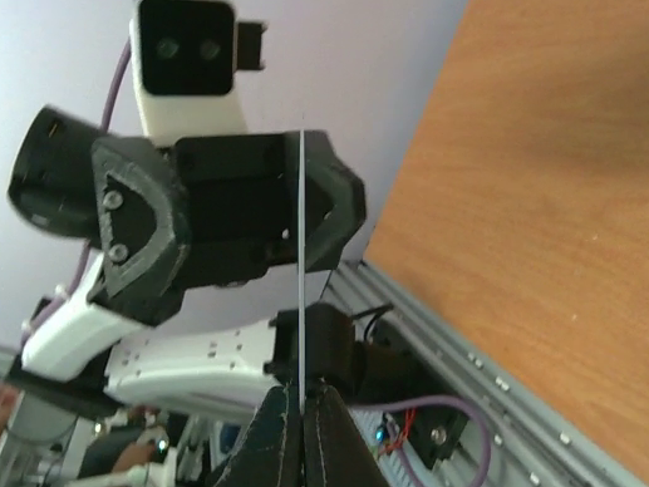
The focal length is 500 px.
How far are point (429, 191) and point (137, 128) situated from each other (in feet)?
1.247

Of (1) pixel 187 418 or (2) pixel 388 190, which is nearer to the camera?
(2) pixel 388 190

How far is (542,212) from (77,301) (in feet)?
1.287

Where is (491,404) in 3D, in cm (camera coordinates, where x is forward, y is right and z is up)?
(41.8, 13.8, -13.4)

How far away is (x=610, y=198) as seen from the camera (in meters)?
0.371

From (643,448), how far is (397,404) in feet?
0.730

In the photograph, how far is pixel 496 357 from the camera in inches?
16.88

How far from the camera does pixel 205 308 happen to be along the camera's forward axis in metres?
0.777

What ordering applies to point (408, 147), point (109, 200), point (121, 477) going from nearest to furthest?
point (109, 200), point (408, 147), point (121, 477)

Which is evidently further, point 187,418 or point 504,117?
point 187,418

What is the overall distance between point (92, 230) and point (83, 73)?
0.415m

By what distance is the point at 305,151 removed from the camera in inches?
7.90

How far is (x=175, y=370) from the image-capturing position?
1.553 ft

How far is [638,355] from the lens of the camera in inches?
12.52

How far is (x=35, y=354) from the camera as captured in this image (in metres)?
0.441

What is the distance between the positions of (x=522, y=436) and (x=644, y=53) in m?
0.306

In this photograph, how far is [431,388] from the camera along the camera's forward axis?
1.561ft

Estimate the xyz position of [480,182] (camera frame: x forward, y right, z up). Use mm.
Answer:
(524, 163, 64)

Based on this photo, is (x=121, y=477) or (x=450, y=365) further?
(x=121, y=477)

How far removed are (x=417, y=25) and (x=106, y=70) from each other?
44.4 centimetres

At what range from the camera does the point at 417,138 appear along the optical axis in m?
0.688

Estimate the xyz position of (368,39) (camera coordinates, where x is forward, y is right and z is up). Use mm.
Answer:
(717, 64, 298)

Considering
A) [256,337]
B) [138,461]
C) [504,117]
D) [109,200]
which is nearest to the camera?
[109,200]
